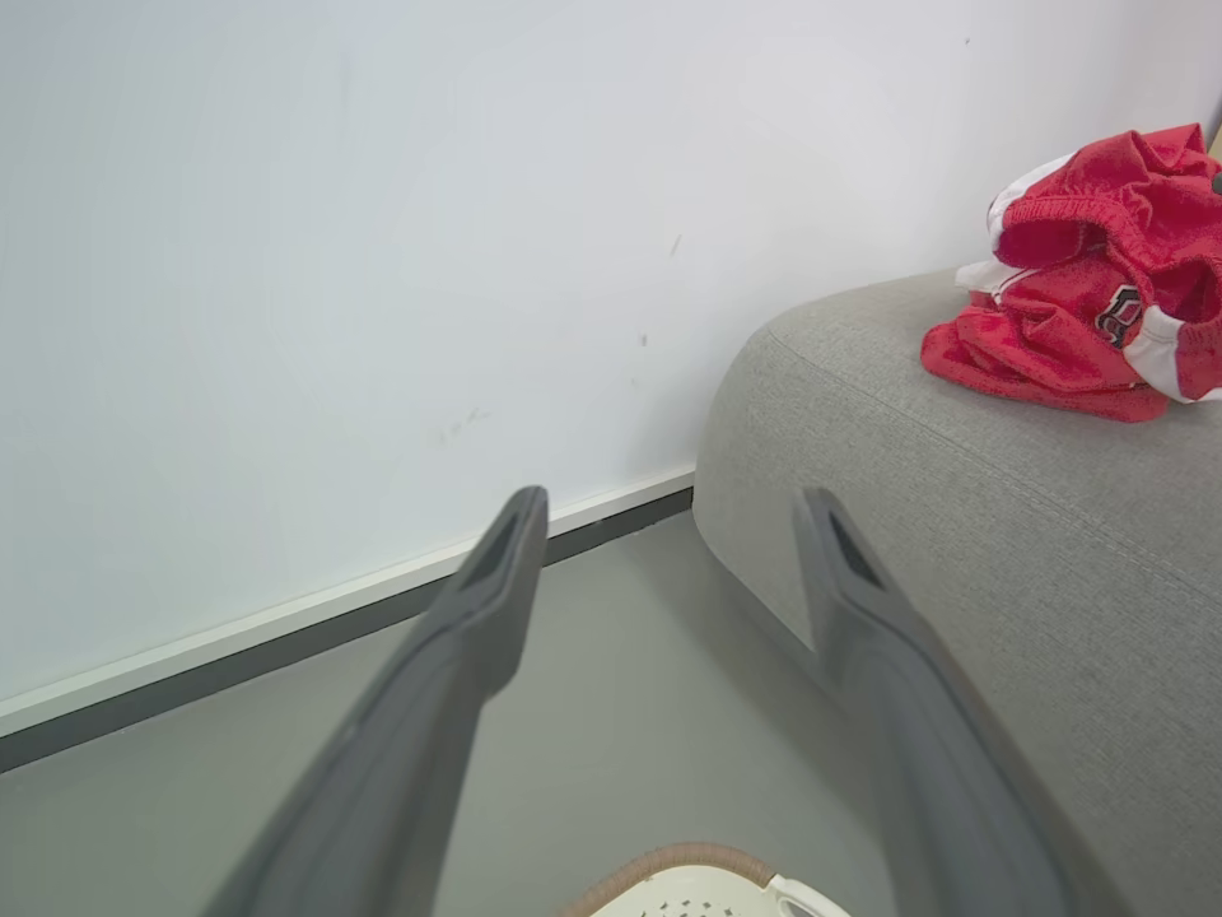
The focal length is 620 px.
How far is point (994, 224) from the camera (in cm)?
40.8
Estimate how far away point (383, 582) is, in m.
0.579
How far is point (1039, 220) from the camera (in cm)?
38.3
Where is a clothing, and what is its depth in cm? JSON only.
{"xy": [1109, 282], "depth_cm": 36.0}
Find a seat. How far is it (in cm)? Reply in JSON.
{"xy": [1124, 575], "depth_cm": 33.3}
